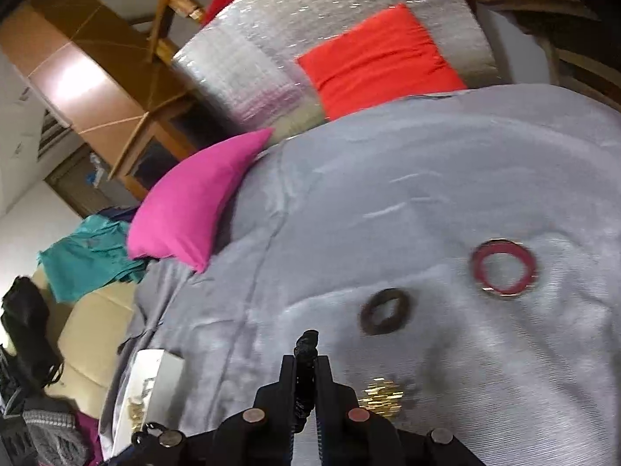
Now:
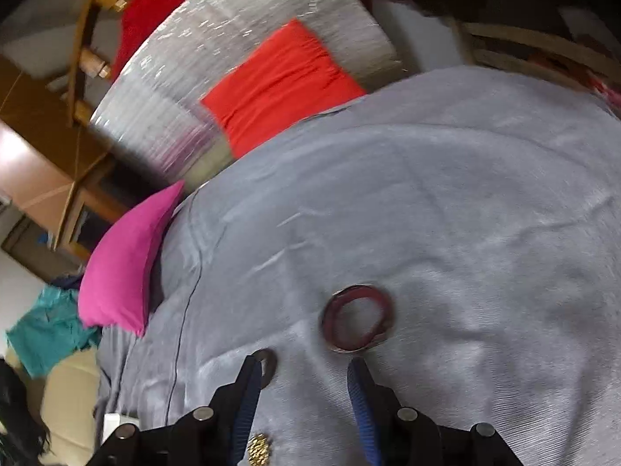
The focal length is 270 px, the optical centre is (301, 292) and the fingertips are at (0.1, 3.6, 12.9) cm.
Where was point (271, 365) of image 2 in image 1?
[403, 305]
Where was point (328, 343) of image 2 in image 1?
[478, 285]
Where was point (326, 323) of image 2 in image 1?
[472, 268]
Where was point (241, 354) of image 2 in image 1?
[352, 295]
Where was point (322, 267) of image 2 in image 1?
[455, 221]
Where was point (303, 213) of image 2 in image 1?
[422, 174]
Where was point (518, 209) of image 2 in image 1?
out of view
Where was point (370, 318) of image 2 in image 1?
[515, 270]
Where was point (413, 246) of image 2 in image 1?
[542, 219]
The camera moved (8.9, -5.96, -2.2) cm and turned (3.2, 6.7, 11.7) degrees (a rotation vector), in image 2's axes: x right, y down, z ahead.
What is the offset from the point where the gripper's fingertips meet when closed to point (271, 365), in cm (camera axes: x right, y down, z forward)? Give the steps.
Match in image 1: (403, 305)
Lens distortion: small
Without the rotation = (403, 305) rotated by (-3.2, -6.7, -11.7) degrees = (371, 302)
Shift in x = 371 - 271 = 100 px
Pixels from centre = 371 - 301 = 70 px
Depth = (focal length * move right - pixels from centre * move ahead) / shift = (270 * 8.9 - 70 * (-2.2)) / 100 = (2403 - (-154)) / 100 = 2557 / 100 = 25.6 cm
Right of the camera = (x - centre x) * depth / focal length = (271 - 301) * 25.6 / 270 = -2.8 cm
Down from the camera = (y - centre y) * depth / focal length = (365 - 292) * 25.6 / 270 = 6.9 cm
From the fingertips = (right, down, depth) - fingertips = (-2.8, 6.9, 25.6) - (0.1, 3.6, 12.9) = (-2.9, 3.3, 12.7) cm
Between the fingers? no
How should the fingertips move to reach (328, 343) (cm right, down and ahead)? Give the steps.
Match in image 1: (478, 285)
Lens distortion: too large to triangulate
Depth by eye ~ 21.2 cm
Right of the camera = (x - centre x) * depth / focal length = (328 - 301) * 21.2 / 270 = 2.1 cm
Down from the camera = (y - centre y) * depth / focal length = (343 - 292) * 21.2 / 270 = 4.0 cm
From the fingertips = (right, down, depth) - fingertips = (2.1, 4.0, 21.2) - (0.1, 3.6, 12.9) = (2.0, 0.4, 8.3) cm
Between the fingers? no
